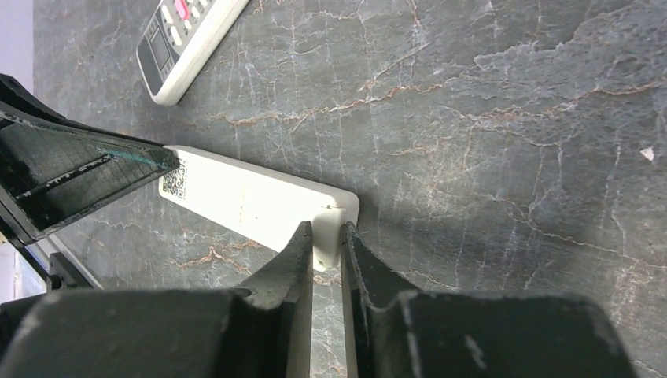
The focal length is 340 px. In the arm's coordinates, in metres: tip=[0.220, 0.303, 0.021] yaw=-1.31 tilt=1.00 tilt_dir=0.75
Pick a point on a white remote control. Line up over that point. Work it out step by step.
White remote control: pixel (190, 24)
Going straight down, the gripper lands at: (328, 228)
Error right in the image ≈ -0.105 m
Error up in the image ≈ 0.115 m
Image right, in the arm's axes = (cos(yaw), sin(yaw)) = (cos(-1.31), sin(-1.31)) = (0.258, -0.966)
Image up, in the arm's axes = (-sin(yaw), cos(yaw)) = (0.966, 0.258)
Move = error right × image right + error up × image up = -0.105 × (0.258, -0.966) + 0.115 × (0.966, 0.258) = (0.084, 0.131) m
Target = tip + move = (0.220, 0.303) + (0.084, 0.131) = (0.304, 0.434) m
Distance to move = √(0.084² + 0.131²) = 0.156 m
Lined up before moving (within 0.02 m)? 0.156 ≥ 0.02, so no
